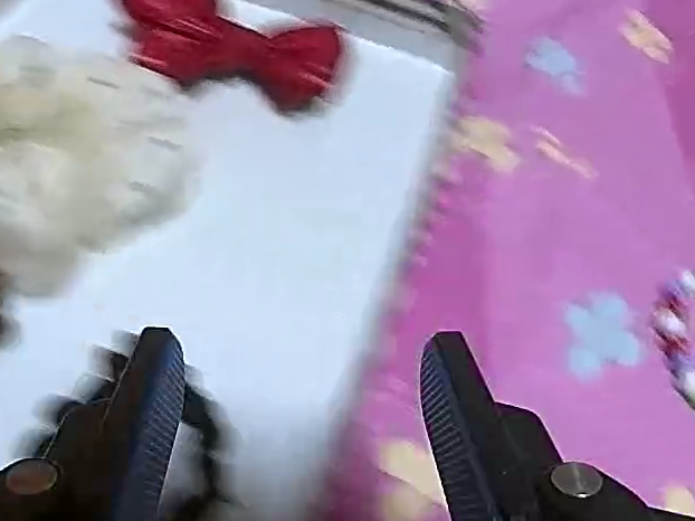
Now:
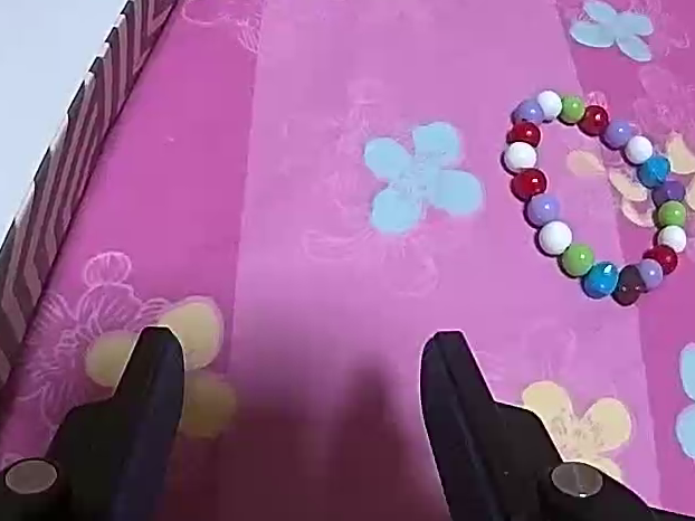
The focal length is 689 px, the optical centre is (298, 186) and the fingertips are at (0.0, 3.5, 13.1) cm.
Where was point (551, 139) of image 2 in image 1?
[690, 312]
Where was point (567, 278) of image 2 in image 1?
out of view
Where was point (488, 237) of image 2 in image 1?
[645, 381]
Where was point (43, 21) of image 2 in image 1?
[328, 190]
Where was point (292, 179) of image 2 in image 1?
[516, 331]
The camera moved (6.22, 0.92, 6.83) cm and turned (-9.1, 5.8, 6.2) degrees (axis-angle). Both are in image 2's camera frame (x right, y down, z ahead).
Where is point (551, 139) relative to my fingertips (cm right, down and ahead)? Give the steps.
Match in image 1: (690, 312)
Lens distortion: too large to triangulate
Depth by eye ≈ 21.4 cm
Right of the camera ≈ 8.3 cm
Down from the camera ≈ -1.5 cm
Offset = (right, down, depth) - fingertips = (8.3, -1.5, 21.4) - (0.0, 3.5, 13.1) = (8.3, -5.0, 8.3) cm
If I closed now, would that point be between the fingertips? no
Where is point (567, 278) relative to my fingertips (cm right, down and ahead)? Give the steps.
Match in image 1: out of view, so can't triangulate
Depth by eye ≈ 18.6 cm
Right of the camera ≈ 7.7 cm
Down from the camera ≈ 2.6 cm
Offset = (right, down, depth) - fingertips = (7.7, 2.6, 18.6) - (0.0, 3.5, 13.1) = (7.7, -0.9, 5.5) cm
If I closed now, would that point be between the fingertips? no
